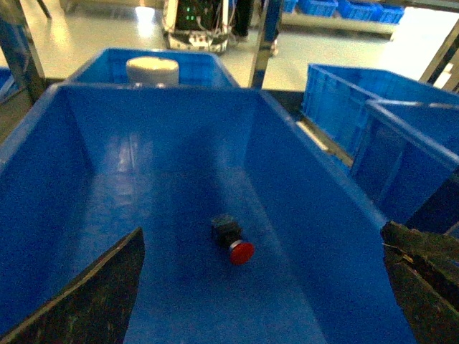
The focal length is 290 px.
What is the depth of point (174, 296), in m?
0.364
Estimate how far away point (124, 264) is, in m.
0.086
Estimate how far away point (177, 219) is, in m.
0.472
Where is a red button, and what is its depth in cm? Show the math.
Position in the image: (242, 252)
Opposite edges: (232, 263), (251, 244)
Apparent span = sqrt((251 - 232)^2 + (263 - 244)^2) = 27 px
True span ≈ 3.7 cm
Distance = focal length * true span / apparent span = 290 * 3.7 / 27 = 39.7 cm
